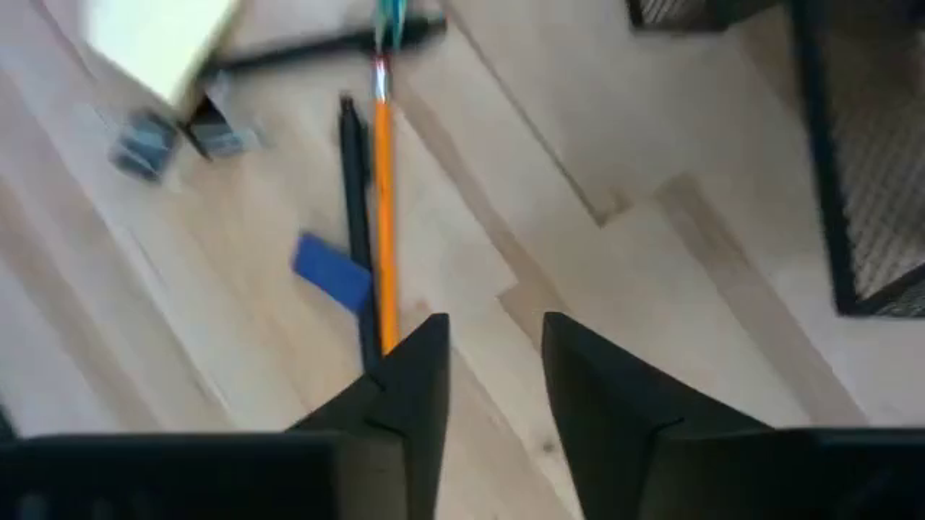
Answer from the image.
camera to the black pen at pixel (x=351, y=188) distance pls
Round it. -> 22 cm
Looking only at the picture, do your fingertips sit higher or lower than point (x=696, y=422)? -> Higher
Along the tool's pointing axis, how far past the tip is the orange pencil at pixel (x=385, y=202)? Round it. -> 12 cm
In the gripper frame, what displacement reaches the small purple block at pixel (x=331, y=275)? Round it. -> Left: 7 cm, down: 3 cm, forward: 11 cm
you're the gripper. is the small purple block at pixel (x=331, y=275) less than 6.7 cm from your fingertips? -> No
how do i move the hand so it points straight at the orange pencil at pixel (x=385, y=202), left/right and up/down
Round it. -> Left: 5 cm, up: 0 cm
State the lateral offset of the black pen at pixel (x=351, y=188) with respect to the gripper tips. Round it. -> Left: 6 cm
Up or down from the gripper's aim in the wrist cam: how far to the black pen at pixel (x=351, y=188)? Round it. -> Up: 1 cm
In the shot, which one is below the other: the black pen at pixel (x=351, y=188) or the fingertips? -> The fingertips
